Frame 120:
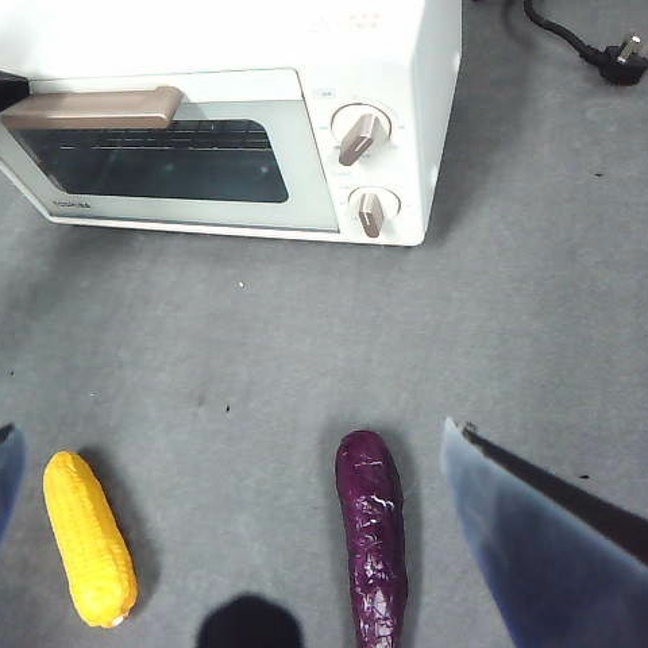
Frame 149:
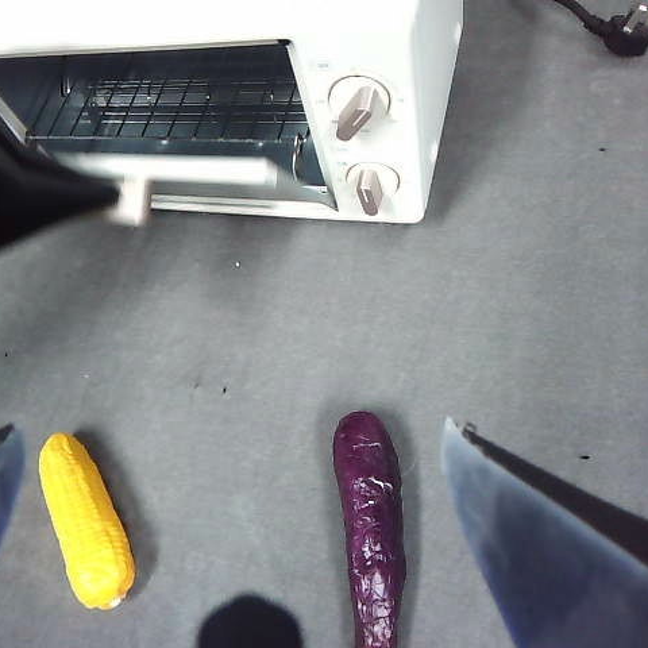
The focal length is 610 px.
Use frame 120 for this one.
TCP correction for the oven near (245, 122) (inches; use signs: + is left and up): [-0.1, 2.0]
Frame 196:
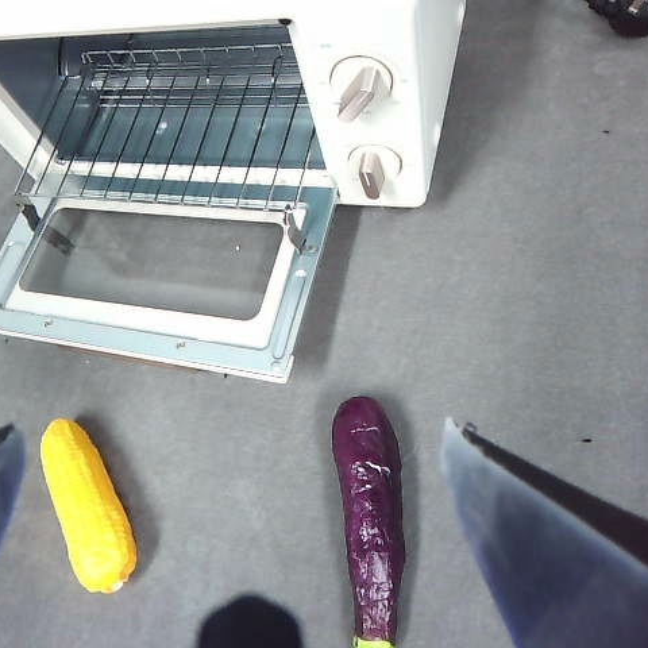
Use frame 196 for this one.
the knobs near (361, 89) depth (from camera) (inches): 13.7
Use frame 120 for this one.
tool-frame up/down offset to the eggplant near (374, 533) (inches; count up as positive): -7.2
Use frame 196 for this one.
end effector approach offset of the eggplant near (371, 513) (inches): 7.2
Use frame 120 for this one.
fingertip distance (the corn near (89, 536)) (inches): 12.8
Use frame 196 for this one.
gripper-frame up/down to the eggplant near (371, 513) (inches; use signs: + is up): -6.6
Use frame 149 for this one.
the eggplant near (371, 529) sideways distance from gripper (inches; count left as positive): -3.1
